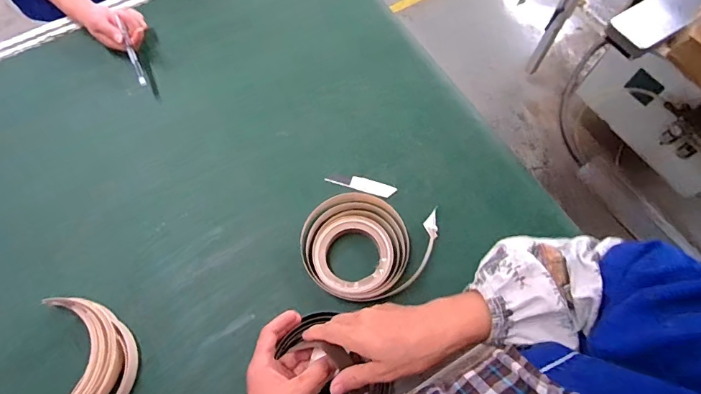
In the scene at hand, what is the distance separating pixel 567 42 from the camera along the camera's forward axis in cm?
195.6

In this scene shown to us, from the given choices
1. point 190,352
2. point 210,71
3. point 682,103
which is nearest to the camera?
point 190,352

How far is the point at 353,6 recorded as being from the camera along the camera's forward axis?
0.727 m

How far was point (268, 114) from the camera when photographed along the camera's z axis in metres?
0.687

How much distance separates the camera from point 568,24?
1.990 metres

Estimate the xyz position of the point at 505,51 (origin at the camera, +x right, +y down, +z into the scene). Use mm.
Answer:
(730, -682, 1890)

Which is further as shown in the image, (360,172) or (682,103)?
(682,103)

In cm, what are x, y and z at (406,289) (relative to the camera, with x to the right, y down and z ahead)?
(7.6, 12.6, 55.2)

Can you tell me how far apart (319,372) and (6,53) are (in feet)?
2.716

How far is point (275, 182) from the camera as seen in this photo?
25.22 inches

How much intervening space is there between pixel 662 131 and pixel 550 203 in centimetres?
118.3

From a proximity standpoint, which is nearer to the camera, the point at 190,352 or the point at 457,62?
the point at 190,352

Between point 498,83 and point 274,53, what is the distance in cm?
146.4

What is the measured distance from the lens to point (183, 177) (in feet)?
2.114

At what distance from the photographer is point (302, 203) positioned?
61.9cm

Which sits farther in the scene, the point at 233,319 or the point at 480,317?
the point at 233,319

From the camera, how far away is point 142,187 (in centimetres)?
62.3

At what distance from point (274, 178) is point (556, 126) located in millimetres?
1581

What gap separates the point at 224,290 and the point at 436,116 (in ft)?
1.376

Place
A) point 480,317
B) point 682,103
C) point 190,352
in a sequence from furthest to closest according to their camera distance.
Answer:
point 682,103, point 190,352, point 480,317

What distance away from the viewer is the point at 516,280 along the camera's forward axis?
374 millimetres

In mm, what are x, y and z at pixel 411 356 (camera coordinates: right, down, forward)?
(55, 145, 366)

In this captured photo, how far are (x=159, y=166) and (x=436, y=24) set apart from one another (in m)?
1.700
